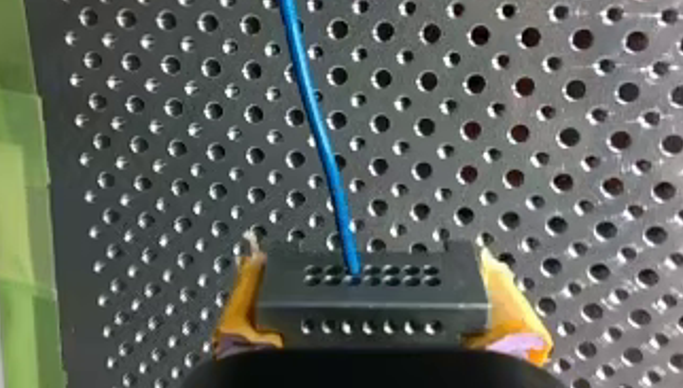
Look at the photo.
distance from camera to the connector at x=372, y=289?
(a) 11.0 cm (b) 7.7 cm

a

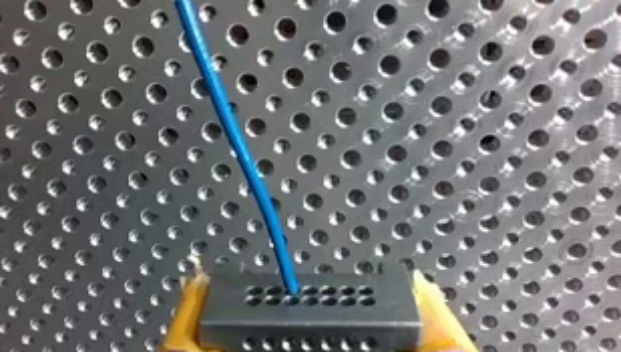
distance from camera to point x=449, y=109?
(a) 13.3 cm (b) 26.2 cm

b

